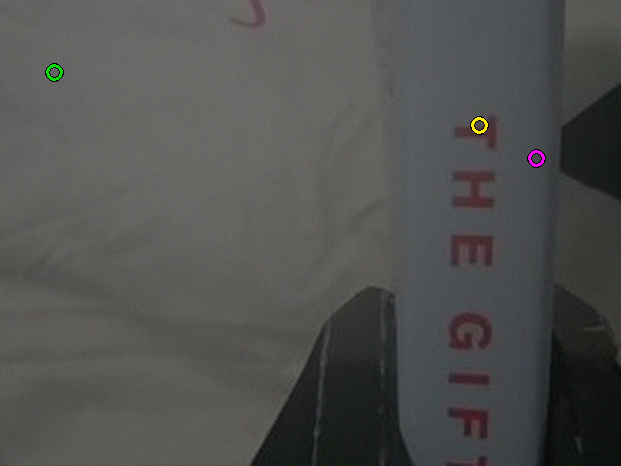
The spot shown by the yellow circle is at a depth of 7 cm.
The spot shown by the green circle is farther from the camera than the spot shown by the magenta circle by 29 cm.
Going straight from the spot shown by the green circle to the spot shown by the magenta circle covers 31 cm.
